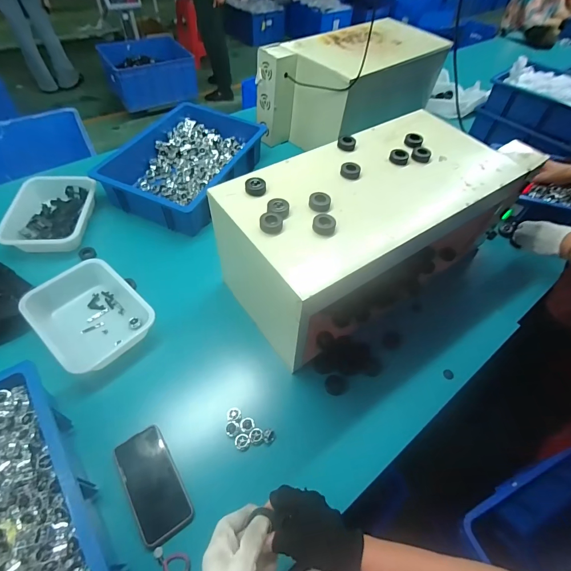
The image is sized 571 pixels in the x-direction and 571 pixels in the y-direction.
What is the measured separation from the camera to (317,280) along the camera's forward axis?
49.7 centimetres

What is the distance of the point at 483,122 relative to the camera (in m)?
1.451

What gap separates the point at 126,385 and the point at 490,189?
86.6 cm

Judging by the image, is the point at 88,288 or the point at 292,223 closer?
the point at 292,223

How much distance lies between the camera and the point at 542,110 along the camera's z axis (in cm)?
132.0

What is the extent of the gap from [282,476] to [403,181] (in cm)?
64.5

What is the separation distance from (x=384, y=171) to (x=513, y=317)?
1.568ft

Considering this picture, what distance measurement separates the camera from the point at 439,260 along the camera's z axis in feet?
2.952

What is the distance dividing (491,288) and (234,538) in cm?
78.9

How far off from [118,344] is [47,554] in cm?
33.9

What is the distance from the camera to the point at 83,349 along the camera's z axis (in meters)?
0.671

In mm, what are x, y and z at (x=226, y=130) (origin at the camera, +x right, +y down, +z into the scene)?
(-211, -550, 1169)

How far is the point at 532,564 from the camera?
88.5cm

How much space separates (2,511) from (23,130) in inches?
66.68

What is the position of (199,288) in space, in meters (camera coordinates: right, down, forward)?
(-0.212, 0.007, 0.813)

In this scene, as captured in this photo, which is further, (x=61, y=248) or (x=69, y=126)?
(x=69, y=126)

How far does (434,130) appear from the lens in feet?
2.591

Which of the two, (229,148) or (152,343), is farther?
(229,148)

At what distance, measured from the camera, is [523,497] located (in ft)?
3.099

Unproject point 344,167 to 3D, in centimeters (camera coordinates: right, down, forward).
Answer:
(11.8, -23.5, 65.6)

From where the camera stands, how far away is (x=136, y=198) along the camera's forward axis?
901 millimetres

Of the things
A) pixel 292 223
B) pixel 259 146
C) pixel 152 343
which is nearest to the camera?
pixel 292 223

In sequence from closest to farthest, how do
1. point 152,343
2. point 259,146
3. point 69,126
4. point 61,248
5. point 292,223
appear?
1. point 292,223
2. point 152,343
3. point 61,248
4. point 259,146
5. point 69,126
